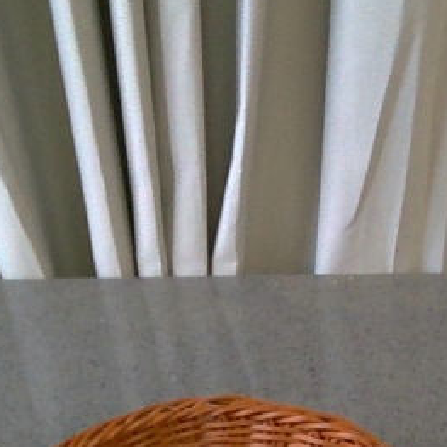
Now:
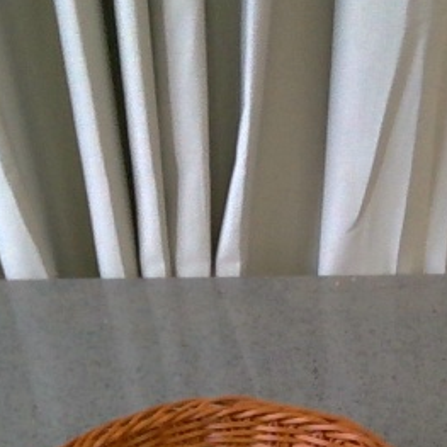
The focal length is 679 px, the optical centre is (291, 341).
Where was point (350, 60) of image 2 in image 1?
[346, 58]
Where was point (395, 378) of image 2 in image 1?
[391, 376]
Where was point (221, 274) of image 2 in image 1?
[218, 273]
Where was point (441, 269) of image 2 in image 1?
[438, 267]
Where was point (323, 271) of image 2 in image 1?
[320, 269]
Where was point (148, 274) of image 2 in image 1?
[145, 273]
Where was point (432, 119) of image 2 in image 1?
[428, 118]
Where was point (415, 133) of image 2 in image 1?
[411, 131]
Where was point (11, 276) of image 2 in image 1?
[6, 276]
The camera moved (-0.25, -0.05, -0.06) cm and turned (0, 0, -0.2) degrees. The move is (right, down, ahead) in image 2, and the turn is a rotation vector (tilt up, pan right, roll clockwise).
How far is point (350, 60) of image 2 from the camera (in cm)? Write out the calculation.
In image 1: (346, 58)
Lens distortion: small
Without the rotation = (346, 58) rotated by (0, 0, 0.2) degrees = (347, 58)
Disparity in x = 347 - 350 = -3 px, too small to triangulate
Estimated depth: about 52.9 cm
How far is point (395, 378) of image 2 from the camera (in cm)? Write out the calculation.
In image 1: (391, 376)
Lens distortion: small
Without the rotation = (391, 376) rotated by (0, 0, 0.2) degrees = (391, 376)
Disparity in x = 391 - 395 = -4 px, too small to triangulate
Estimated depth: about 51.9 cm
